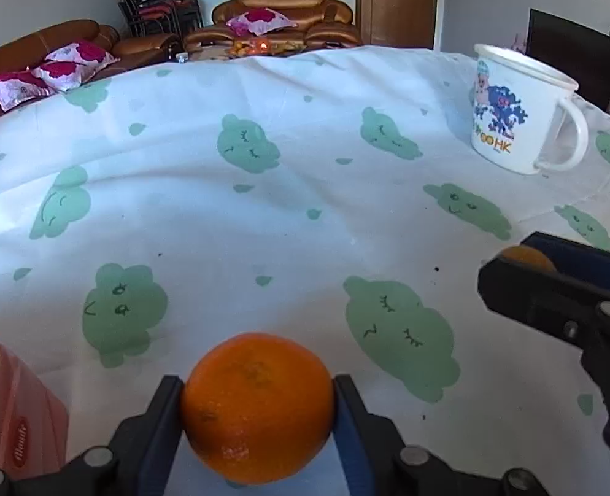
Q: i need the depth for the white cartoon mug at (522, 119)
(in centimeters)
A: 25.7 centimeters
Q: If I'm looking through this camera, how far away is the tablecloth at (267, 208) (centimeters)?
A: 21.9 centimeters
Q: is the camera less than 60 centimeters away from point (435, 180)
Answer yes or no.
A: Yes
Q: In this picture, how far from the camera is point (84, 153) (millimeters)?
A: 244 millimeters
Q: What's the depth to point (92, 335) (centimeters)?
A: 14.8 centimeters
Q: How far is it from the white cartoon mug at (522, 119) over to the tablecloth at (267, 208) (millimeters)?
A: 221 millimeters
